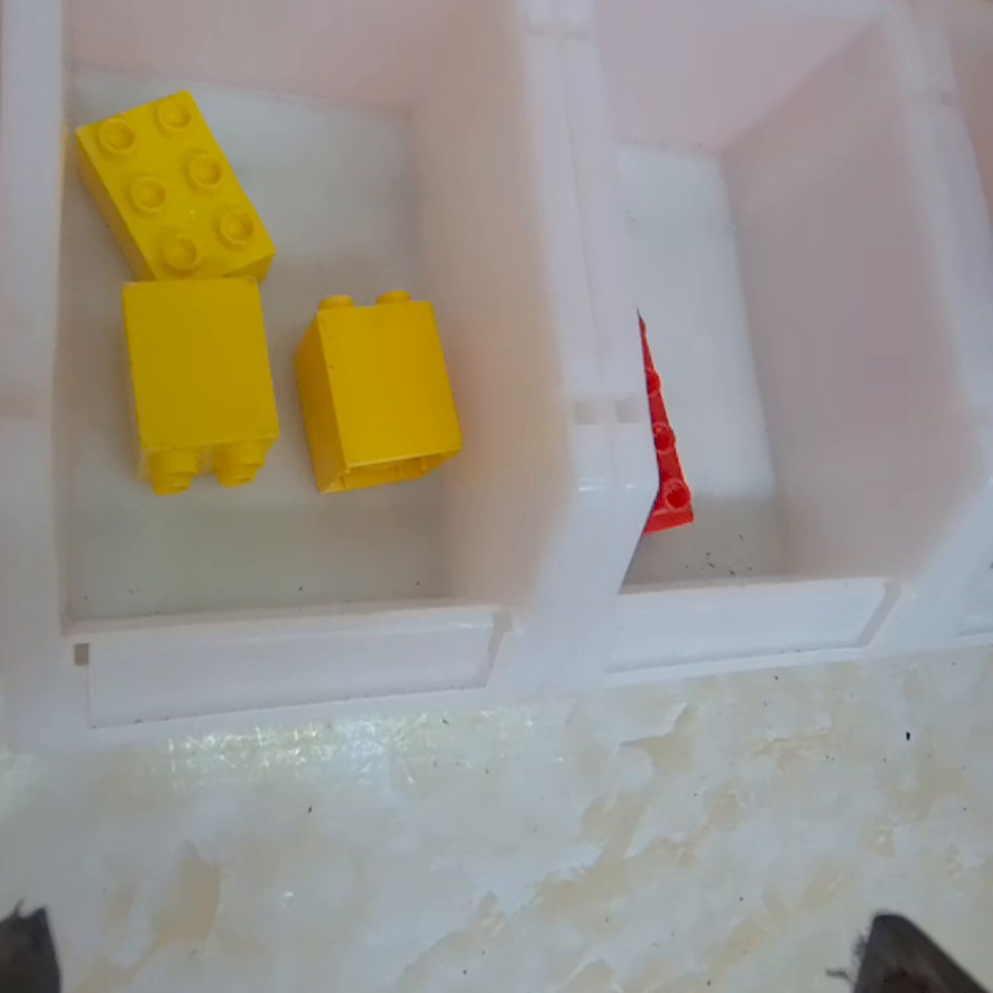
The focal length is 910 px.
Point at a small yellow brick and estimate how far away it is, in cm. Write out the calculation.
Location: (196, 366)
Opposite edges: (132, 391), (270, 376)
Span in the image = √((270 − 132)² + (391 − 376)²) = 139 px
True span ≈ 3.2 cm
Distance from the camera = focal length × true span ÷ span in the image = 910 × 3.2 ÷ 139 = 20.9 cm
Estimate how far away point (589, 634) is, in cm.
22.2
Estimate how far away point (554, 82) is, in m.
0.216
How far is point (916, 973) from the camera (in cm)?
8.4
